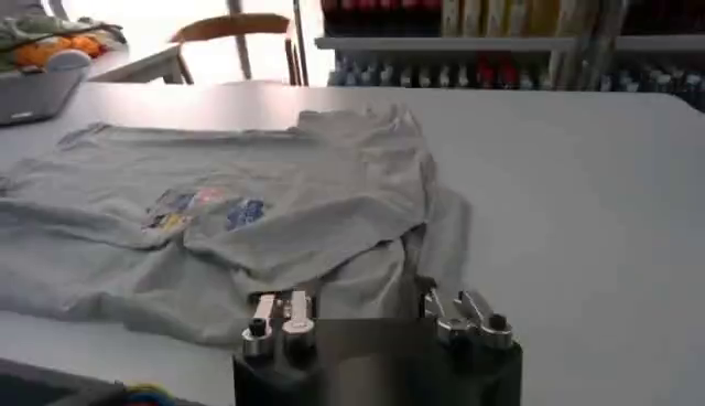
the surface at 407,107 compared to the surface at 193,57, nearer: the surface at 407,107
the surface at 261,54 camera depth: 6.8 feet
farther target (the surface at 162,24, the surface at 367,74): the surface at 162,24
